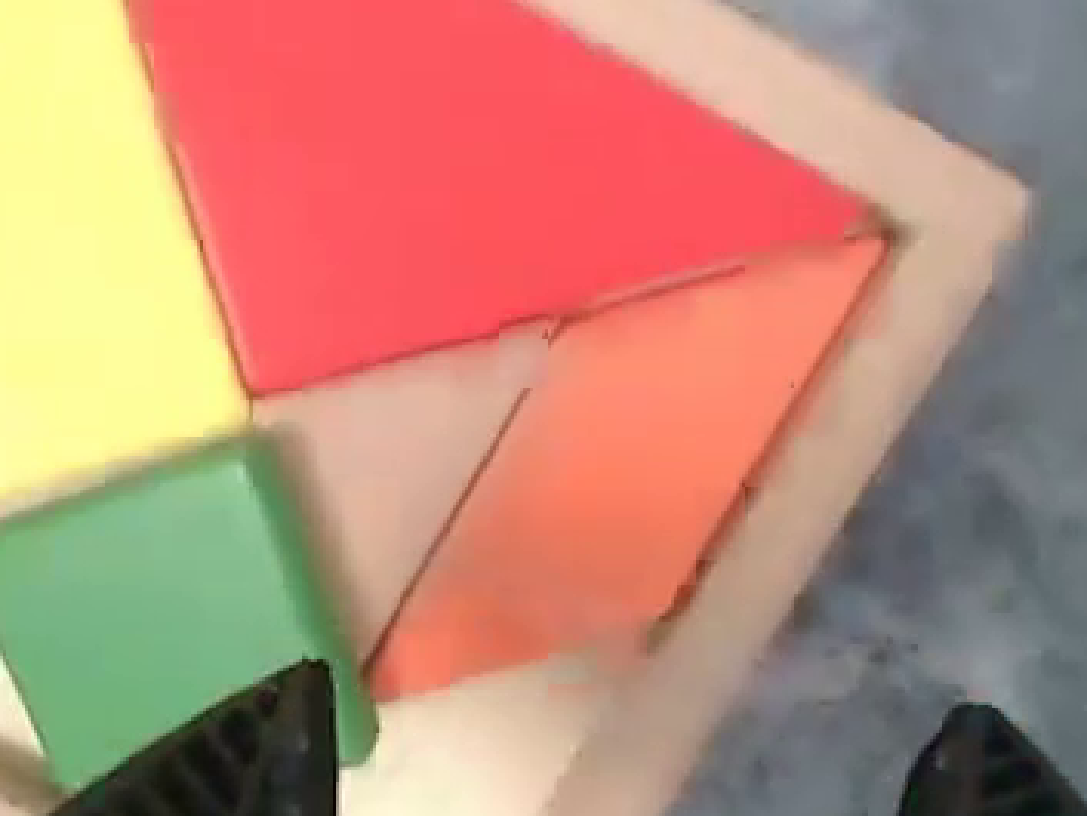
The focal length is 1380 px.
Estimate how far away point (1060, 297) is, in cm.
15.4
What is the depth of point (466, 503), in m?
0.15
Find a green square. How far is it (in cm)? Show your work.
Location: (158, 608)
Edge pixels: (24, 697), (324, 586)
Apparent size = sqrt((324 - 24)^2 + (697 - 586)^2) = 320 px
True size ≈ 3.4 cm
Depth = focal length * true size / apparent size = 1380 * 3.4 / 320 = 14.7 cm
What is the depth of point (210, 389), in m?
0.14
